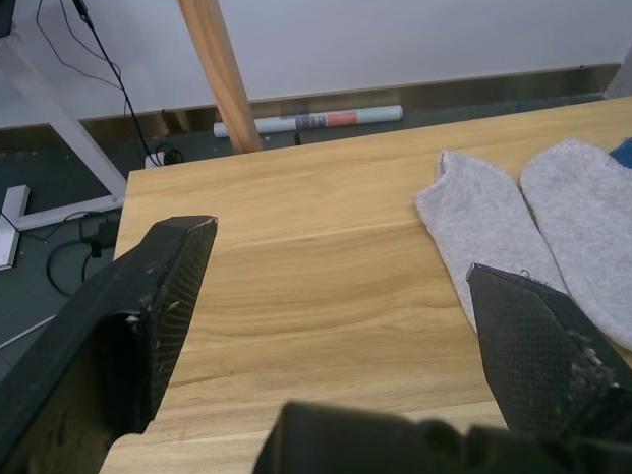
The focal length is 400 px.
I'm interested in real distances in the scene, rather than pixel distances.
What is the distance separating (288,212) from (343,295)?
98 mm

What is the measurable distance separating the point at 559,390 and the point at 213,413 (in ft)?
0.878

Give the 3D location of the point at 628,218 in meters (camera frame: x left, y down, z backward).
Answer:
(-0.214, -0.013, -0.268)

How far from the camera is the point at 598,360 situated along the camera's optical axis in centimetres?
6.2

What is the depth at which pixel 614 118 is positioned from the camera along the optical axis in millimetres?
316

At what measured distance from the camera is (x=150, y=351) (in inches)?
2.53

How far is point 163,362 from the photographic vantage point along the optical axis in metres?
0.070

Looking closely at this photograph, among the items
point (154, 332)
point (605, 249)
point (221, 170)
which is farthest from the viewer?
point (221, 170)

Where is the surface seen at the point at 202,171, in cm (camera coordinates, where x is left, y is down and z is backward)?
(11.4, -6.6, -40.1)

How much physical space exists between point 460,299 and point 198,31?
0.865ft

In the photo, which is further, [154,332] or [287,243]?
[287,243]

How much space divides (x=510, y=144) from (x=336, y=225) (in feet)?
0.526

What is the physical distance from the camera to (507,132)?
1.103 ft

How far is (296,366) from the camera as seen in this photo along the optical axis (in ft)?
0.947

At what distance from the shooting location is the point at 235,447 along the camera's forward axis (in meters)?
0.271

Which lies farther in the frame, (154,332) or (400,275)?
(400,275)

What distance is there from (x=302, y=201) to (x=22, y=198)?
1.438 meters

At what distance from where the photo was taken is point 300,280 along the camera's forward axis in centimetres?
32.4

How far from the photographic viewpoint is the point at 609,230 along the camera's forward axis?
268 millimetres

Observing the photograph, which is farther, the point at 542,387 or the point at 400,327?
the point at 400,327

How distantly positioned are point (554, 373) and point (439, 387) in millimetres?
205

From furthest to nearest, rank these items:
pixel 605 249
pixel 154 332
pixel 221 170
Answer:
pixel 221 170
pixel 605 249
pixel 154 332

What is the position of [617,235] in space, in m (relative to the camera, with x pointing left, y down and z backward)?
(-0.203, -0.001, -0.264)
